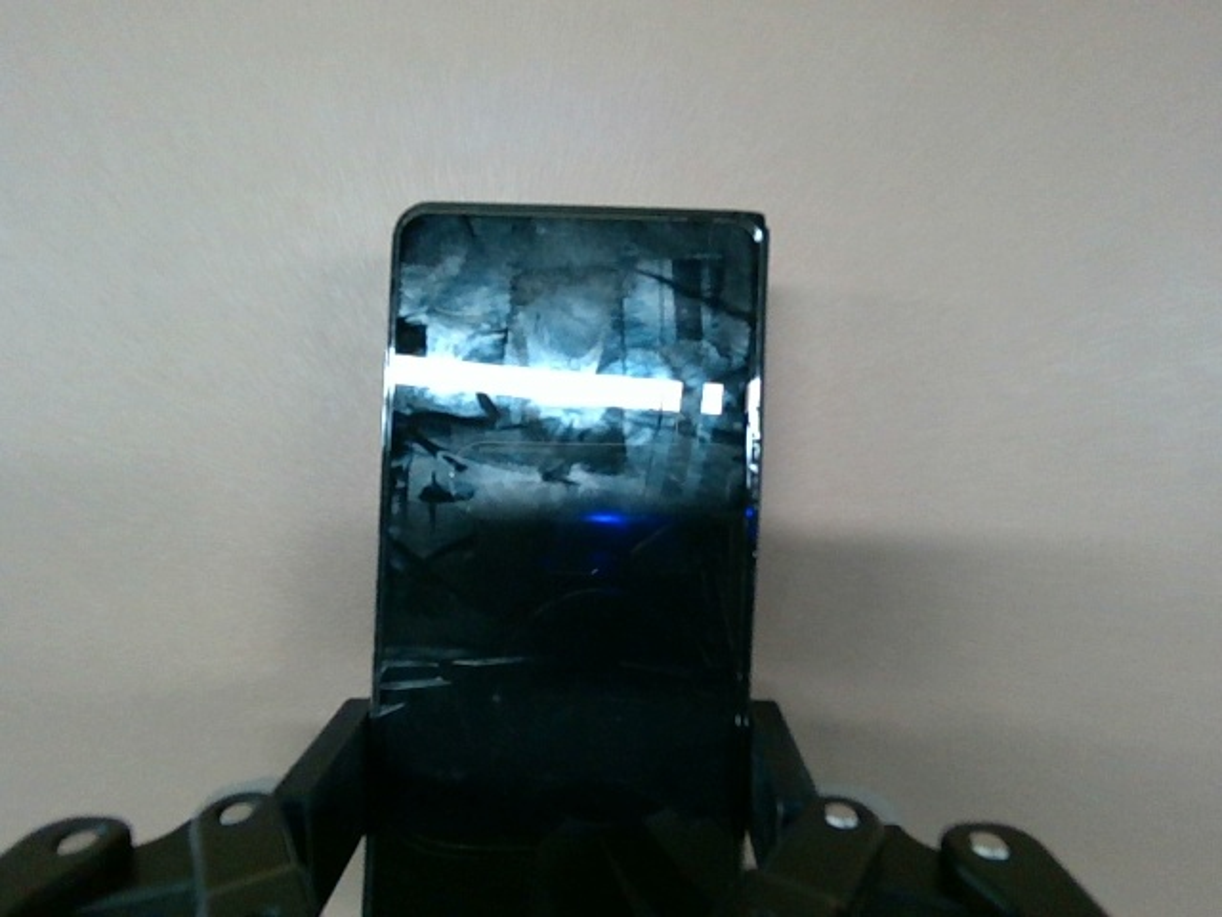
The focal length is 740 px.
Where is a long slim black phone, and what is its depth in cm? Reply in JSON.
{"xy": [575, 348], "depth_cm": 13.8}
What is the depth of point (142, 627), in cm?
17.3
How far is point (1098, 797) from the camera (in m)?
0.18
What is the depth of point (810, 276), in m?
0.17
